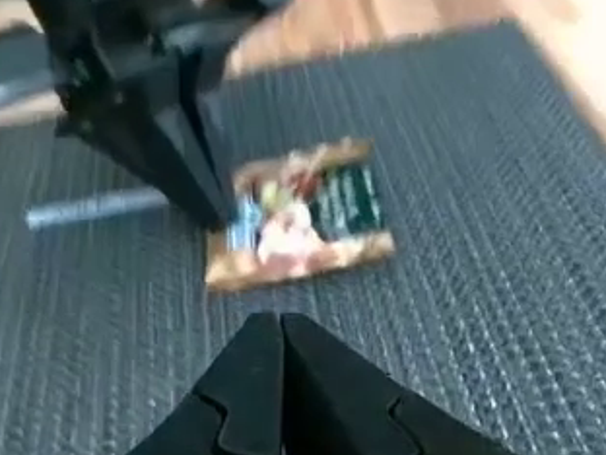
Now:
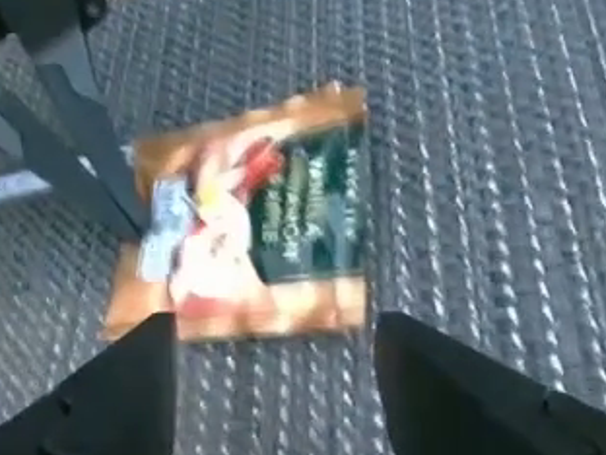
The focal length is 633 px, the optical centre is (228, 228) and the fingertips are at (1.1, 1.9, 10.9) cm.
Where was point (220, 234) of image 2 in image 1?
[288, 218]
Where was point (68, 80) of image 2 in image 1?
[211, 116]
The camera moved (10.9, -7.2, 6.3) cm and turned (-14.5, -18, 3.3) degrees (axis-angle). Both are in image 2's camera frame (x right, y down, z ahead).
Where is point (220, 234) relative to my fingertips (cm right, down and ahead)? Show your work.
In image 1: (288, 218)
Lens distortion: small
With the camera's turn undone = (288, 218) rotated by (14.5, 18, -3.3) degrees = (504, 34)
Disparity in x = 504 − 220 = 284 px
Pixels from centre = 504 − 228 = 276 px
Depth = (focal length × move right − pixels from centre × move ahead) ÷ disparity = (633 × 10.9 − 276 × 6.3) ÷ 284 = (6899.7 − 1738.8) ÷ 284 = 5160.9 ÷ 284 = 18.2 cm
Right of the camera = (x − centre x) × depth ÷ focal length = (220 − 228) × 18.2 ÷ 633 = -0.2 cm
Down from the camera = (y − centre y) × depth ÷ focal length = (234 − 228) × 18.2 ÷ 633 = 0.2 cm
Offset = (right, down, depth) − fingertips = (-0.2, 0.2, 18.2) − (1.1, 1.9, 10.9) = (-1.3, -1.7, 7.3) cm
Between the fingers? no
